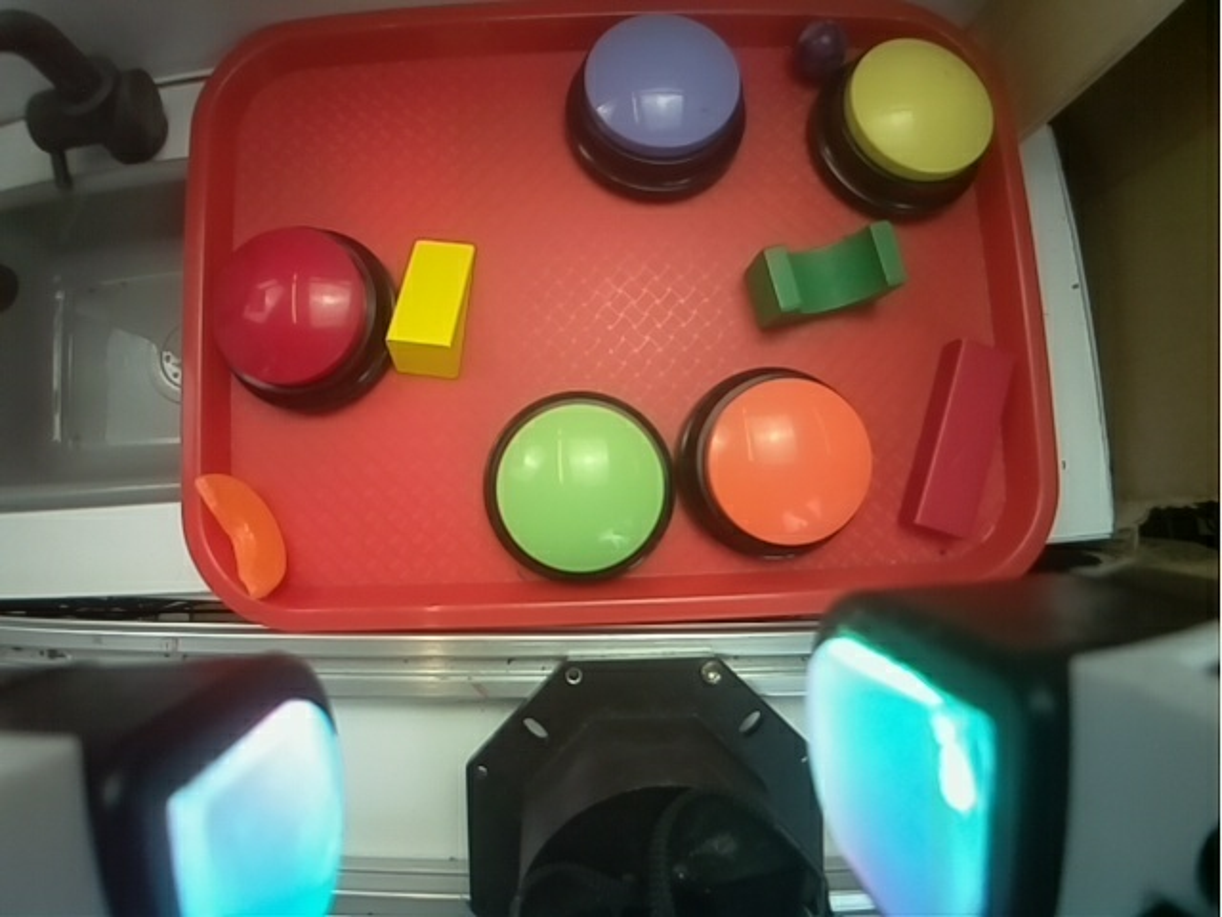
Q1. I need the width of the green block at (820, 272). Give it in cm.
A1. 2.9

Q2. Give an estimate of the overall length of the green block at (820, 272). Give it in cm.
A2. 6.9

